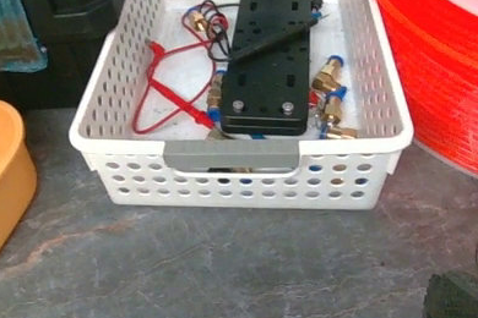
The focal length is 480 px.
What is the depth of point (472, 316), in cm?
7.8
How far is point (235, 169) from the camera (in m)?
0.313
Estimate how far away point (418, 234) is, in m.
0.313
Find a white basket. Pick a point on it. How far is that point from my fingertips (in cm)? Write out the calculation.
Where the fingertips would meet: pixel (184, 302), depth ≈ 9.6 cm
White basket: pixel (152, 170), depth ≈ 31.6 cm
Forward = object depth − fingertip depth = 31.6 − 9.6 = 22.0 cm
Right of the fingertips ≈ -1.9 cm
Down from the fingertips ≈ -1.2 cm
Total distance = √(forward² + right² + down²) = √(22.0² + (-1.9)² + (-1.2)²) = 22.1 cm
